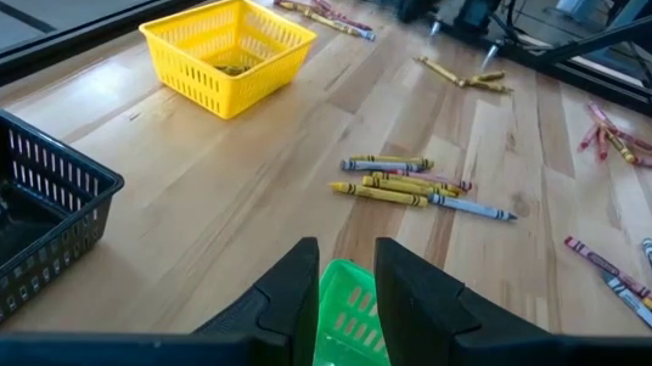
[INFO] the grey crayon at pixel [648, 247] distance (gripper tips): 439 millimetres
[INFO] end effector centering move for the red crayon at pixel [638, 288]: 277 millimetres to the right; 147 millimetres down
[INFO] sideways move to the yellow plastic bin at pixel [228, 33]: 114 millimetres to the left
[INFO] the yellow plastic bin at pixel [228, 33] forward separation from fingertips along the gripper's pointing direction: 400 millimetres
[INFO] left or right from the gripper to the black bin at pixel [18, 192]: left
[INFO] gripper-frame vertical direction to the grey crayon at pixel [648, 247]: down
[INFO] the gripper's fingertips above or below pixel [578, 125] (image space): below
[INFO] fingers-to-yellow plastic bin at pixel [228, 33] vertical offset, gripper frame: 70 millimetres up
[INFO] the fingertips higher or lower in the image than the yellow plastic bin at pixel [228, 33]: lower
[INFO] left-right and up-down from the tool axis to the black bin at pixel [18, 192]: 214 millimetres to the left; 38 millimetres down
